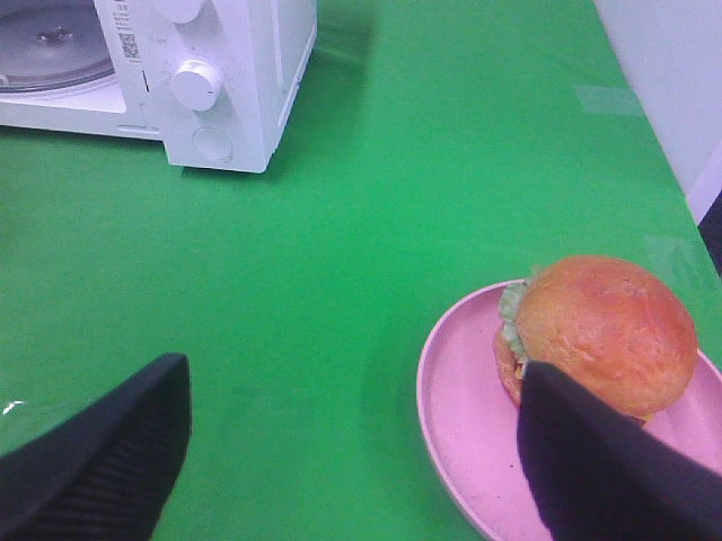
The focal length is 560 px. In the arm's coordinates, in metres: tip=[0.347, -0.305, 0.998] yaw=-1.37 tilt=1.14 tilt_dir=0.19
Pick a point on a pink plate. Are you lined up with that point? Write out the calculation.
Pink plate: at (463, 418)
Where the gripper would land if it went straight down: below the picture
Offset right in the picture ≈ 0.079 m
Offset up in the picture ≈ 0.117 m
Picture right, in the arm's axes = (cos(yaw), sin(yaw)) = (cos(-1.37), sin(-1.37)) = (0.199, -0.980)
Picture up, in the arm's axes = (-sin(yaw), cos(yaw)) = (0.980, 0.199)
Move = offset right × picture right + offset up × picture up = 0.079 × (0.199, -0.980) + 0.117 × (0.980, 0.199) = (0.130, -0.054) m
New position = tip + move = (0.347, -0.305) + (0.130, -0.054) = (0.477, -0.359) m
Length of the move = √(0.130² + (-0.054)²) = 0.141 m
Lined up (within 0.02 m)? 0.141 ≥ 0.02, so no
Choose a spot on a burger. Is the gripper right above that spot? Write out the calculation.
Burger: at (598, 331)
Where the gripper would land if it went straight down: below the picture
Offset right in the picture ≈ 0.135 m
Offset up in the picture ≈ 0.118 m
Picture right, in the arm's axes = (cos(yaw), sin(yaw)) = (cos(-1.37), sin(-1.37)) = (0.199, -0.980)
Picture up, in the arm's axes = (-sin(yaw), cos(yaw)) = (0.980, 0.199)
Move = offset right × picture right + offset up × picture up = 0.135 × (0.199, -0.980) + 0.118 × (0.980, 0.199) = (0.143, -0.109) m
New position = tip + move = (0.347, -0.305) + (0.143, -0.109) = (0.490, -0.414) m
Length of the move = √(0.143² + (-0.109)²) = 0.180 m
Lined up (within 0.02 m)? 0.180 ≥ 0.02, so no
